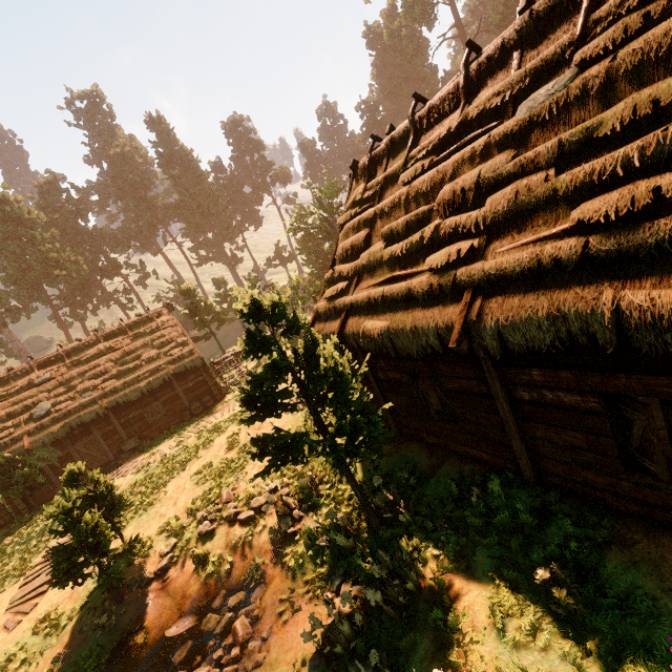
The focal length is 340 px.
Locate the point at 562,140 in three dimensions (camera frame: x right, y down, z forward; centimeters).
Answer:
(330, -285, 489)

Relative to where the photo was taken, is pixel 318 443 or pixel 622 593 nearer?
pixel 622 593

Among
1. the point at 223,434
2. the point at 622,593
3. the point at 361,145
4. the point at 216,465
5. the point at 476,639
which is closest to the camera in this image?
the point at 622,593

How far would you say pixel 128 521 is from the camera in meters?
13.6

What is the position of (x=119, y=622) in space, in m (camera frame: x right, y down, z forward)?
(-6.02, 7.94, 9.33)

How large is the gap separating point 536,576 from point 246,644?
21.8ft

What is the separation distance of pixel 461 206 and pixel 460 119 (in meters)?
2.07

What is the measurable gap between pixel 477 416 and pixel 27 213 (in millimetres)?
55259

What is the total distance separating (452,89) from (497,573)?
9634 millimetres

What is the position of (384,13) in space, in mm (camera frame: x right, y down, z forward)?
(8183, -54113, 56312)

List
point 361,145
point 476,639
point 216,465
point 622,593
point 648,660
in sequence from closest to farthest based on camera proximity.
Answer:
1. point 648,660
2. point 622,593
3. point 476,639
4. point 216,465
5. point 361,145

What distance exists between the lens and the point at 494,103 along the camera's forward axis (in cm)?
620

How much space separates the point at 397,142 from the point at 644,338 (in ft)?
26.6

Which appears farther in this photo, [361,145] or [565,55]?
[361,145]

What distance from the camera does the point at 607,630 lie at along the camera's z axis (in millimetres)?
4082

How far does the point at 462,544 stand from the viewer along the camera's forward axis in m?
6.23

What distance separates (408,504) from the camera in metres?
7.53

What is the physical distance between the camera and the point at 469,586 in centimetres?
563

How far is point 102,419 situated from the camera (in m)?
20.8

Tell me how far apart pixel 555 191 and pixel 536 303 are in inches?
63.7

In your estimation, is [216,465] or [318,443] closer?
[318,443]

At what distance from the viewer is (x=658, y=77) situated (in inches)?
156

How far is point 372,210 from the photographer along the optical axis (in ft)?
30.6
